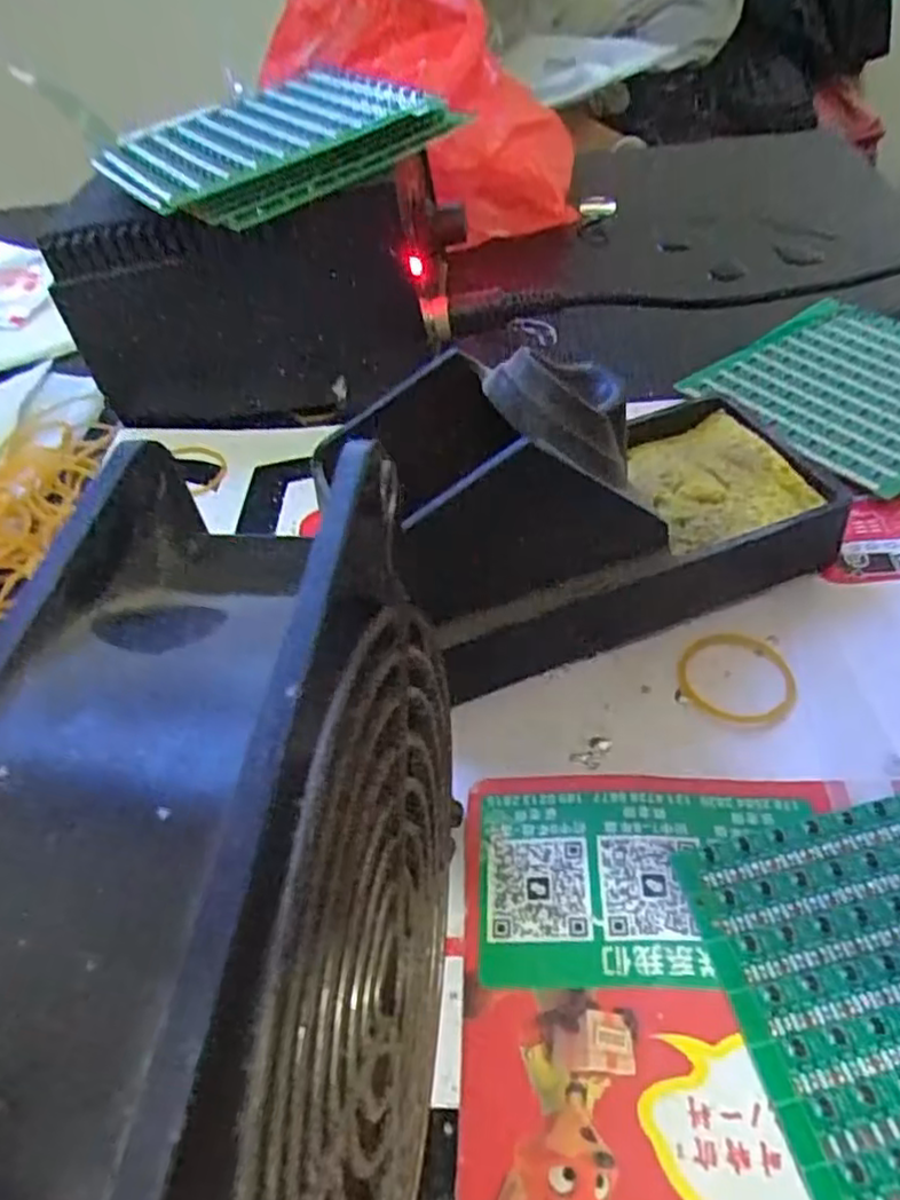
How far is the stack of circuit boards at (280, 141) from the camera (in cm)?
27.7
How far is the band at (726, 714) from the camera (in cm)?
21.6
